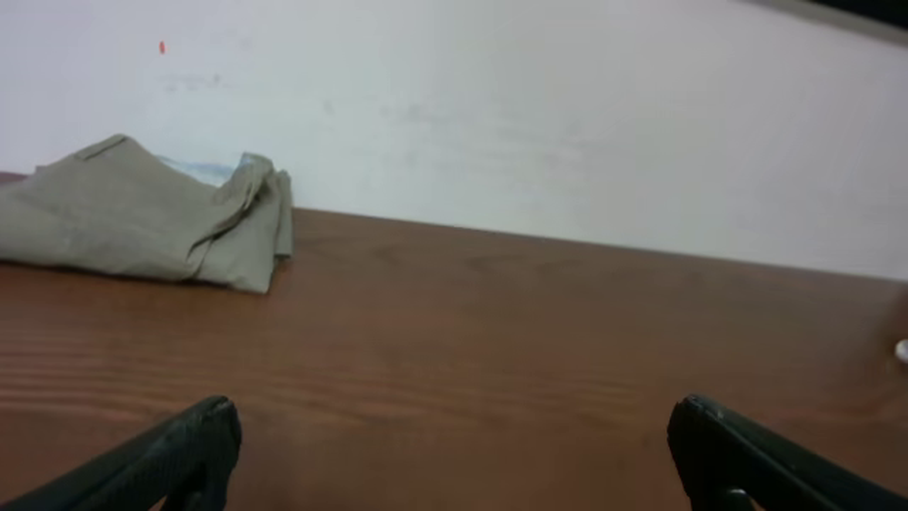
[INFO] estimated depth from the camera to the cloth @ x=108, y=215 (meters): 0.392
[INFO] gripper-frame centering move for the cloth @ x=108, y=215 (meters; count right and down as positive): -0.299, 0.068
